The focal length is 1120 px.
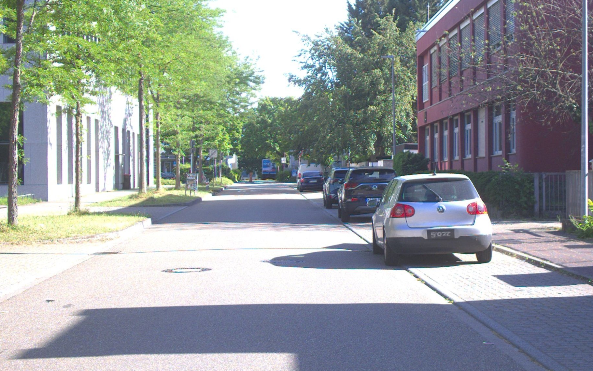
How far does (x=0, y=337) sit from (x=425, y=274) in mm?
7711

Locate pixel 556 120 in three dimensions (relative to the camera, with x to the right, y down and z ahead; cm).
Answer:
(809, -200, 3478)

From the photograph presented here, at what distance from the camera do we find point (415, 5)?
77706 millimetres

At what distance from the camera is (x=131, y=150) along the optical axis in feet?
252

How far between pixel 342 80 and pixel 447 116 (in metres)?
25.0

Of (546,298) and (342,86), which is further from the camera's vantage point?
(342,86)

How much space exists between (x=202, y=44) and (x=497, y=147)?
21.9m

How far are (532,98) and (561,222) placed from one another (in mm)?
7342

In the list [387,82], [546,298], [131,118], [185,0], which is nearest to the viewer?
[546,298]

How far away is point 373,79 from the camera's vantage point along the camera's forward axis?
2826 inches

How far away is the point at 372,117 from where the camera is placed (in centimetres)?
7171

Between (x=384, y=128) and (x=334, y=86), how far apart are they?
15.0 ft

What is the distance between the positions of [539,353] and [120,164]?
63488 mm

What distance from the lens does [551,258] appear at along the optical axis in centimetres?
1833

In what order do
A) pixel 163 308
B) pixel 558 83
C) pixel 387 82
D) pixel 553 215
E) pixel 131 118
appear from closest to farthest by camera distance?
pixel 163 308 < pixel 553 215 < pixel 558 83 < pixel 387 82 < pixel 131 118

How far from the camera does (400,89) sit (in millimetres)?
74313

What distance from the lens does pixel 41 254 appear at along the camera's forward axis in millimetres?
20736

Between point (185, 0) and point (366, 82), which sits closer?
point (185, 0)

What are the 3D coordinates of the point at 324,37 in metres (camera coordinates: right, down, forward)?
(1.91, -9.94, 75.39)

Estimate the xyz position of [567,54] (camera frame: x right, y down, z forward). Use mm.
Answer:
(7886, -3798, 32538)

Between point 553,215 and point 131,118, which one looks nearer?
point 553,215

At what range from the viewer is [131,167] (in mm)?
76693

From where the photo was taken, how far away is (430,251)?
17.7m
